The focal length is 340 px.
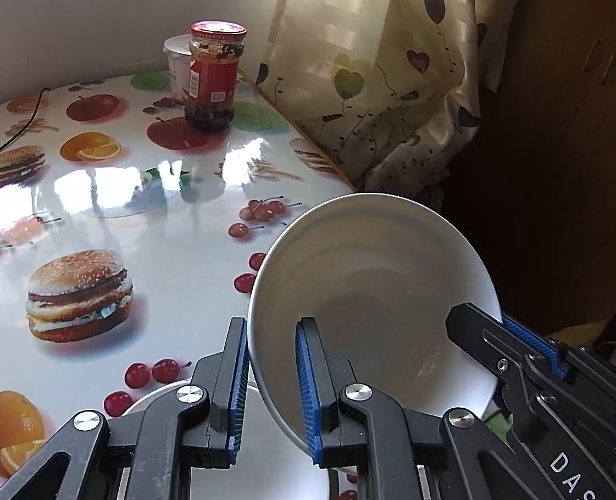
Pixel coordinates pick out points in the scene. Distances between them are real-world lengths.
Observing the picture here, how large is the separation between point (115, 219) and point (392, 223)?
250 millimetres

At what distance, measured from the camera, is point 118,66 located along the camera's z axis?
0.456 meters

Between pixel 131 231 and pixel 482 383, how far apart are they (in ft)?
0.942

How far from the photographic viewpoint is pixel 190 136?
0.386m

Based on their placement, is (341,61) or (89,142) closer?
(89,142)

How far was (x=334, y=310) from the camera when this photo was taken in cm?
14.9

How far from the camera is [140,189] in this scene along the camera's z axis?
308mm

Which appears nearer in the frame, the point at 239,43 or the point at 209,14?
the point at 239,43

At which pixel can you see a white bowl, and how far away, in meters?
[373,302], 0.157 meters

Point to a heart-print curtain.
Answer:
[387,38]

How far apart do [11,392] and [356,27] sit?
59.3 cm

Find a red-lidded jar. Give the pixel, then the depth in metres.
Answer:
(214, 74), 0.342 metres

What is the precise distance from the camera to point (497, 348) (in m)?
0.121

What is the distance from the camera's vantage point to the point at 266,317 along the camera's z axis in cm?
12.3

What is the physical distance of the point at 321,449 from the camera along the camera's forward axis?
6.6 centimetres

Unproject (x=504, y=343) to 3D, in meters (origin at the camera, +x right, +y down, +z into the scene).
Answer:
(0.082, 0.038, 0.119)

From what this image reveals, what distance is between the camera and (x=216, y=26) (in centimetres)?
31.6

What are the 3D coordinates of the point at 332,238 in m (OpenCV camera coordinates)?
(0.011, -0.005, 0.145)

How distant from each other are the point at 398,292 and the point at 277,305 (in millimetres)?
64

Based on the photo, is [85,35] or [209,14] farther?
[209,14]
